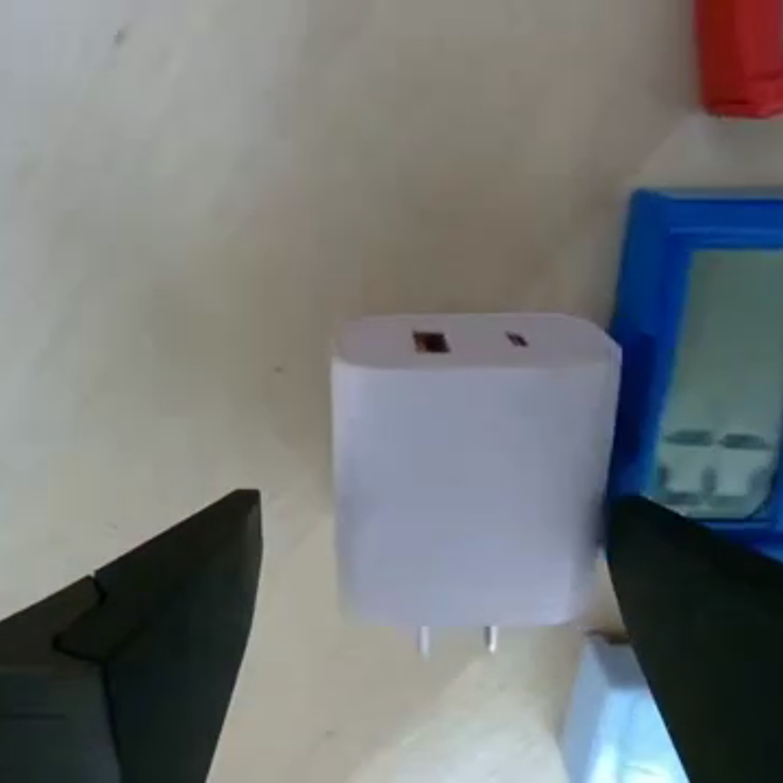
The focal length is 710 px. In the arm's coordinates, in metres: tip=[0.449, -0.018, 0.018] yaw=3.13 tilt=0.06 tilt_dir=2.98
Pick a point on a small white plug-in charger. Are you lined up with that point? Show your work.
Small white plug-in charger: pixel (470, 470)
Going straight down, the gripper lands at: (432, 522)
Error right in the picture ≈ 0.005 m
Error up in the picture ≈ 0.011 m
Picture right, in the arm's axes = (cos(yaw), sin(yaw)) = (cos(3.13), sin(3.13)) = (-1.000, 0.012)
Picture up, in the arm's axes = (-sin(yaw), cos(yaw)) = (-0.012, -1.000)
Move = error right · picture right + error up · picture up = 0.005 · (-1.000, 0.012) + 0.011 · (-0.012, -1.000) = (-0.005, -0.011) m
Goal = tip + move = (0.449, -0.018) + (-0.005, -0.011) = (0.444, -0.029) m
Distance to move = √((-0.005)² + (-0.011)²) = 0.012 m
Lined up (within 0.02 m)? 0.012 < 0.02, so yes
